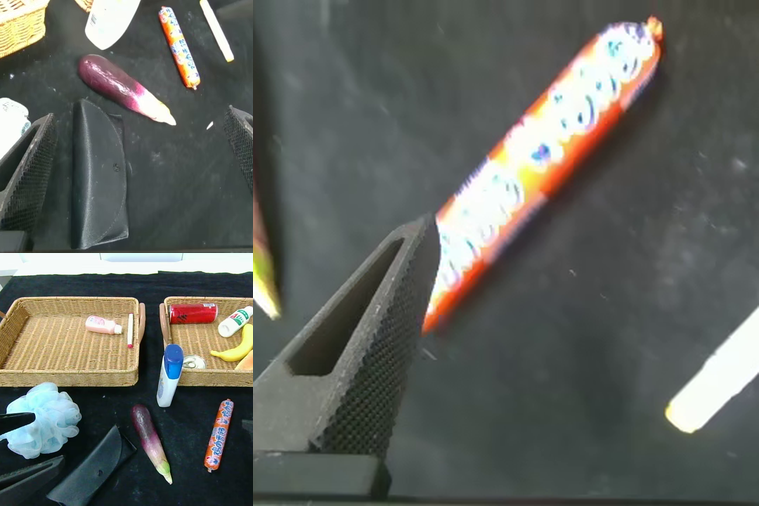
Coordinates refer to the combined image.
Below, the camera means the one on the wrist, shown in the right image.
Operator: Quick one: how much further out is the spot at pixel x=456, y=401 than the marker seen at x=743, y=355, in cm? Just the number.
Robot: 5.1
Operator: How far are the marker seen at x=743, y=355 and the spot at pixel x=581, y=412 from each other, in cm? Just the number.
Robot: 8.1
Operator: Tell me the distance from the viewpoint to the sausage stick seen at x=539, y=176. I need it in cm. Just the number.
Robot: 19.1
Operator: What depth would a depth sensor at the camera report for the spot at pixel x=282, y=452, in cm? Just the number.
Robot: 7.0
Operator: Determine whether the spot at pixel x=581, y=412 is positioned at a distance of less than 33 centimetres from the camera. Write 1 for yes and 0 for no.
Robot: 1
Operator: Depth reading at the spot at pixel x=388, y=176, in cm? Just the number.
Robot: 23.6
